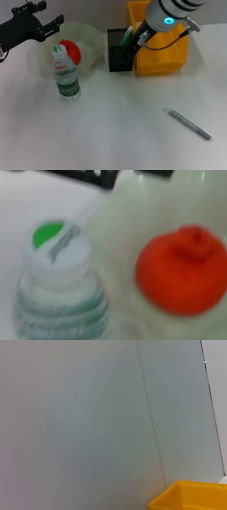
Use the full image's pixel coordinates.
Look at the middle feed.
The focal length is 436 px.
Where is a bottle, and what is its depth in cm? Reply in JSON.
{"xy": [61, 328], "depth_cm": 24.6}
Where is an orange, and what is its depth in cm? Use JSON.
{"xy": [184, 270], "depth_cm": 36.8}
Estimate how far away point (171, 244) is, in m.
0.367
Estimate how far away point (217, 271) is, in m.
0.379
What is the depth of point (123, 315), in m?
0.391
